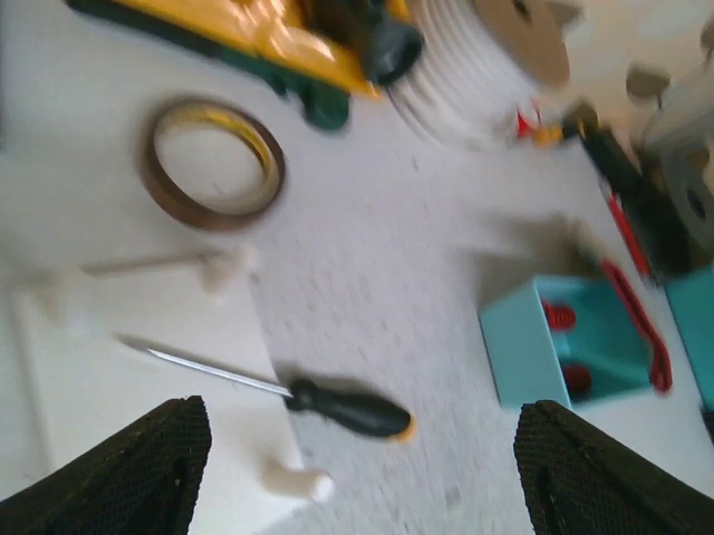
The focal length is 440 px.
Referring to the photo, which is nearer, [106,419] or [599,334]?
[106,419]

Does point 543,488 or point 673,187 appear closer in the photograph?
point 543,488

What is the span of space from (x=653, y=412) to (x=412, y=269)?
386 mm

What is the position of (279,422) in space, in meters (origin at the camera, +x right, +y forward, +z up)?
(-0.051, 0.261, -0.090)

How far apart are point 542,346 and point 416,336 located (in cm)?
10.1

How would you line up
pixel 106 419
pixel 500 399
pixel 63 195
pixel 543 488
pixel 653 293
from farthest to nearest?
pixel 653 293, pixel 500 399, pixel 63 195, pixel 106 419, pixel 543 488

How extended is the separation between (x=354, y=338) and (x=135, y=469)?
26.6cm

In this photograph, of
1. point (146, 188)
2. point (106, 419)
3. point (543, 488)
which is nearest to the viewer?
point (543, 488)

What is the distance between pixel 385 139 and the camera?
0.429 metres

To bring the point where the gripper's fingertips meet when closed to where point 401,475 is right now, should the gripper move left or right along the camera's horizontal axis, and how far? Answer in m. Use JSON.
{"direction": "right", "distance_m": 0.026}

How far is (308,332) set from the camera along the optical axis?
0.310 m

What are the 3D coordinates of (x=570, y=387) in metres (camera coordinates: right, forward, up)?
(0.199, 0.415, -0.110)

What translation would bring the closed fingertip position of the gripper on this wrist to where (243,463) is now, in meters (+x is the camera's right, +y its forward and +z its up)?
(-0.068, 0.147, -0.073)

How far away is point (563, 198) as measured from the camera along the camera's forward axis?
0.586 metres

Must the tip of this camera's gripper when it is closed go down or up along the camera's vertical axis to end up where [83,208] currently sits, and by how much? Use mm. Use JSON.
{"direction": "up", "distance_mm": 72}

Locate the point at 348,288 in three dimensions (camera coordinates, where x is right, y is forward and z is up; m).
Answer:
(-0.012, 0.344, -0.012)

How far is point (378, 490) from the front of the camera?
0.977 feet

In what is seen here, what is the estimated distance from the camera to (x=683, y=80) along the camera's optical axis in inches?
29.90

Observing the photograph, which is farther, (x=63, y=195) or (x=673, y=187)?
(x=673, y=187)

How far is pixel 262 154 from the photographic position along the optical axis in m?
0.329

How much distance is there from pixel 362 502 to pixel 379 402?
6.6 cm

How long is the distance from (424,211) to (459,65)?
14.1 cm

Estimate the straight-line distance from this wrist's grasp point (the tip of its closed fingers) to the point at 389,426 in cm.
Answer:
20.8

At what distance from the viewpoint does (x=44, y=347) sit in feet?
0.736

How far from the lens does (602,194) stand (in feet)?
2.165

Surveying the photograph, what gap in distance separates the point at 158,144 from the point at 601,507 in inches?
11.78

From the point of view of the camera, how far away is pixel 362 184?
1.281ft
